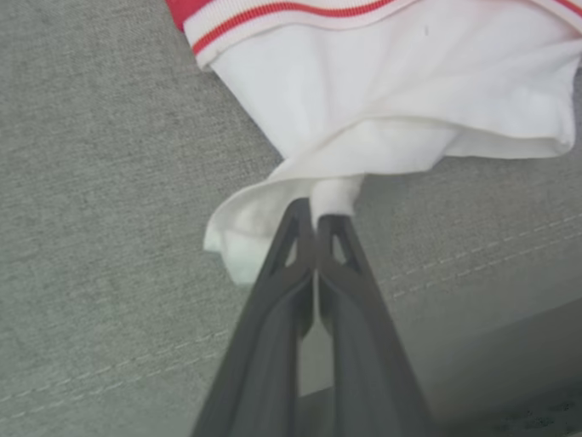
the surface at (x=48, y=407) observed depth ... 5.6 in
camera-to-surface at (x=490, y=106) distance ... 5.2 in
depth at the surface at (x=15, y=123) ... 5.8 in
depth to the surface at (x=139, y=60) ... 5.8 in
viewer distance to the surface at (x=504, y=241) ... 6.0 in
camera range to the surface at (x=194, y=352) ... 5.6 in
